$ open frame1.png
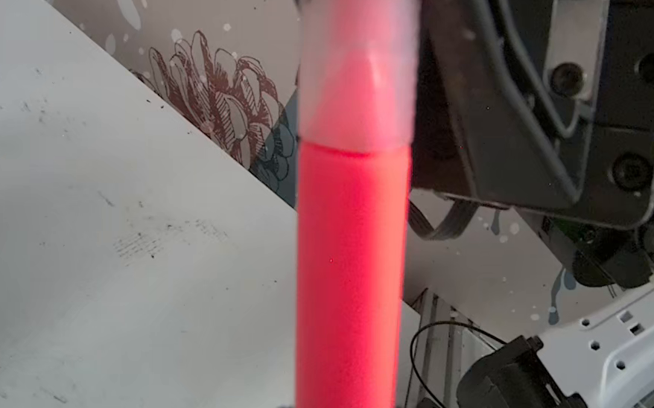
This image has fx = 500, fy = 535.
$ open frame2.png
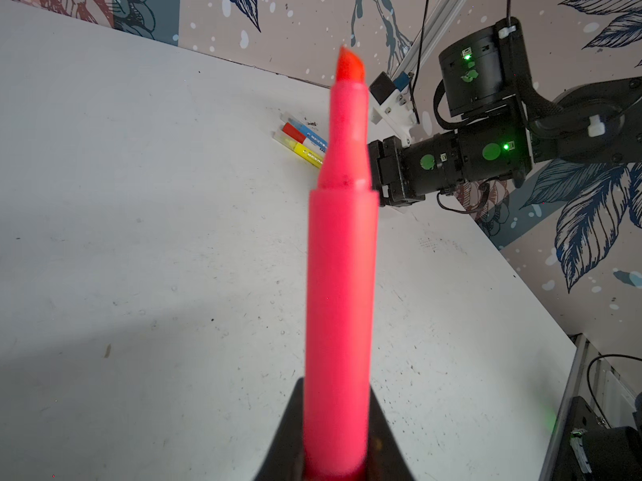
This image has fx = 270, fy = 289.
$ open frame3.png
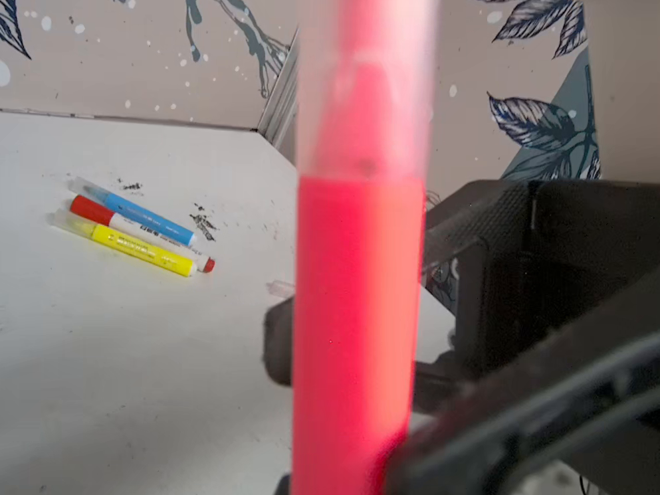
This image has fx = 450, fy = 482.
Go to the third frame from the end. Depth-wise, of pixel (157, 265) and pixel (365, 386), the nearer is pixel (365, 386).
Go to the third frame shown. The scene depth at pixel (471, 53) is 65 cm.
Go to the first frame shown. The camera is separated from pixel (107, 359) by 36 cm.
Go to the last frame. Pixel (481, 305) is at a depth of 12 cm.
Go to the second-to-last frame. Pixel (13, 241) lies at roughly 20 cm from the camera.
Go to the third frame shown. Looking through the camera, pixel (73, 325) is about 35 cm away.
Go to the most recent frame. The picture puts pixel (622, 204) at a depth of 10 cm.
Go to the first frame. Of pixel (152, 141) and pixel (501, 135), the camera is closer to pixel (501, 135).
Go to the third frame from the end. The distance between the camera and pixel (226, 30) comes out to 69 cm.
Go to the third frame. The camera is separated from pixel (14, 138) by 48 cm.
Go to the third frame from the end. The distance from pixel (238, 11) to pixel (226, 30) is 3 cm.
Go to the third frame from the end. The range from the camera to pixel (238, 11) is 67 cm.
